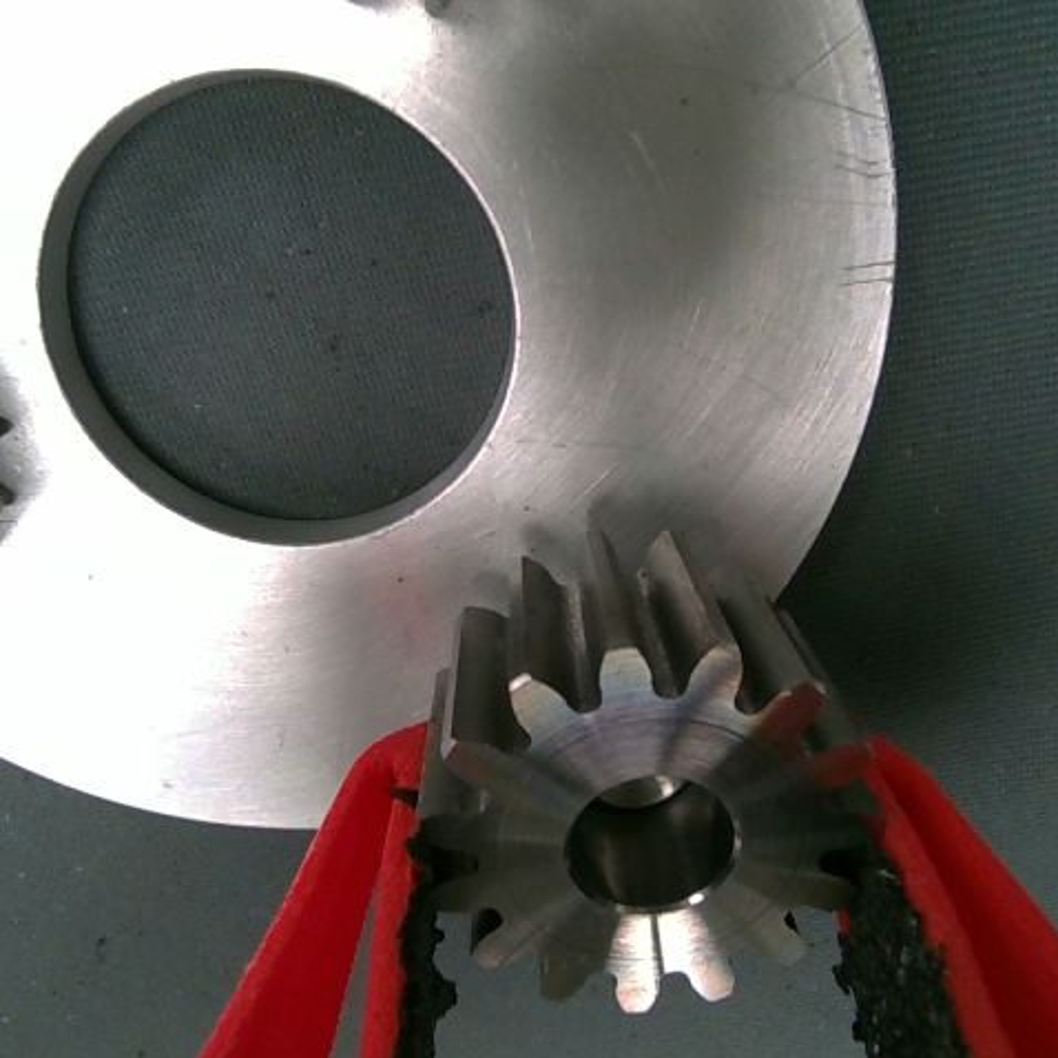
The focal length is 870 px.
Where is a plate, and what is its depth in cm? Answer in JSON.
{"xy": [709, 333], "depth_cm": 9.8}
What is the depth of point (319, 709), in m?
0.112
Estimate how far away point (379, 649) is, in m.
0.110
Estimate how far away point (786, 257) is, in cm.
9.6
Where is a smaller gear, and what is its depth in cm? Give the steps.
Position in the image: (629, 831)
Edges: (620, 1000), (676, 545)
Size in pixels = sqrt((676 - 620)^2 + (1000 - 545)^2) = 458 px
Actual size ≈ 4.6 cm
Depth = focal length * actual size / size in pixels = 870 * 4.6 / 458 = 8.7 cm
